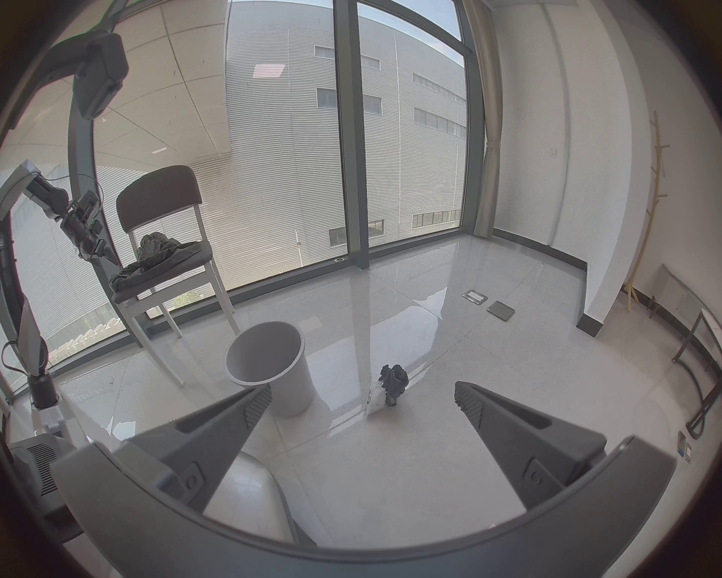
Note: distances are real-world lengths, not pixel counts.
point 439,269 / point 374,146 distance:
96.9 centimetres
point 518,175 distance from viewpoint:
151.6 centimetres
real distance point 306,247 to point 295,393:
97.7 centimetres
